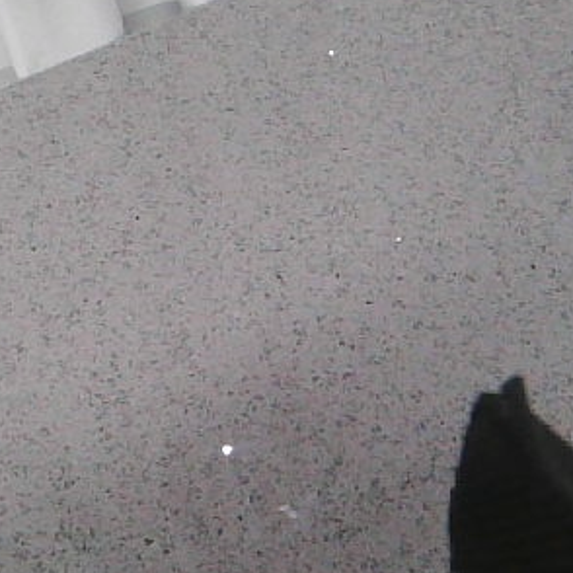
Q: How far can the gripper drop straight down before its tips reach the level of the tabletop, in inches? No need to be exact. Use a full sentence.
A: To bring its tips level with the tabletop, the hand must descend 12 in.
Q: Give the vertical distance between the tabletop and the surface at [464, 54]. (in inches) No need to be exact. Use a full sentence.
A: Measured up from the tabletop, the surface at [464, 54] is at 0 in.
